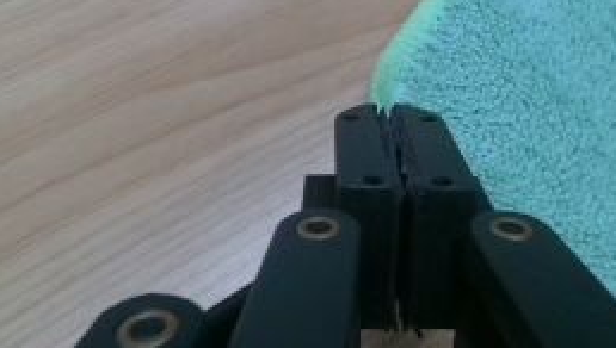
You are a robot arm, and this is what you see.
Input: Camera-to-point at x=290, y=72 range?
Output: Maybe 13.0 centimetres.
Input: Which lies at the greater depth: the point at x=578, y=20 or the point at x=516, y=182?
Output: The point at x=578, y=20 is deeper.
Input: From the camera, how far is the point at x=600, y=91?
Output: Close to 11.2 centimetres.
